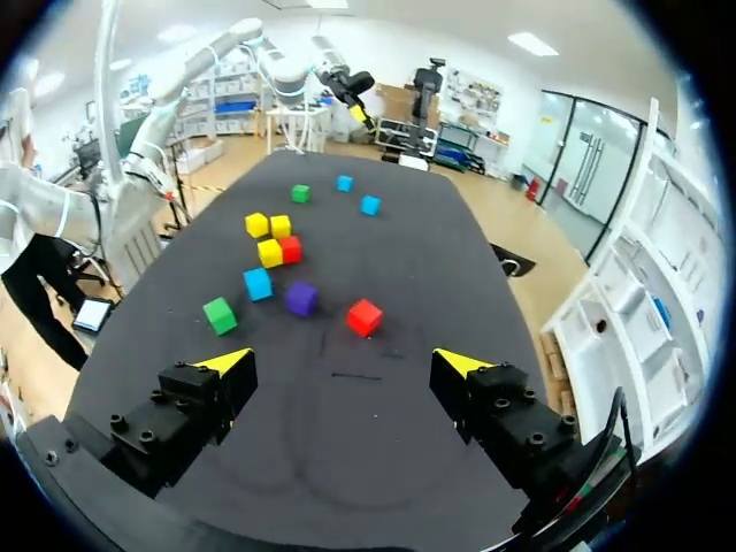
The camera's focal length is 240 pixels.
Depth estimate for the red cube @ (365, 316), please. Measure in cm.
28.9 centimetres.
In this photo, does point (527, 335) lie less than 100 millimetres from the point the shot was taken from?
No.
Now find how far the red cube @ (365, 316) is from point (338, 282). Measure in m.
0.090 metres.
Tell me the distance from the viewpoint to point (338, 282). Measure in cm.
36.2 centimetres.
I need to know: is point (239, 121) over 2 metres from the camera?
Yes.
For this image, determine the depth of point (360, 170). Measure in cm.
73.7 centimetres.
